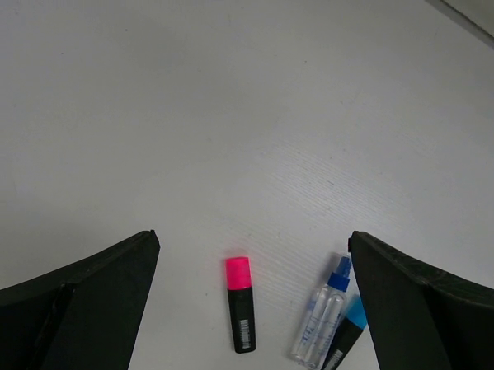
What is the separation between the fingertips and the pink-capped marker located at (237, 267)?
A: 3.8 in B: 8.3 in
B
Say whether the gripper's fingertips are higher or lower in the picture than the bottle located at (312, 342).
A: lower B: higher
B
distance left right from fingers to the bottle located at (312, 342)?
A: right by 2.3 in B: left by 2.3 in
A
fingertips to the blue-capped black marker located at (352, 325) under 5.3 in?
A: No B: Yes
A
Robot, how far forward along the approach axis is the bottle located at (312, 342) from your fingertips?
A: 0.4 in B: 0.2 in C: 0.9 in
C
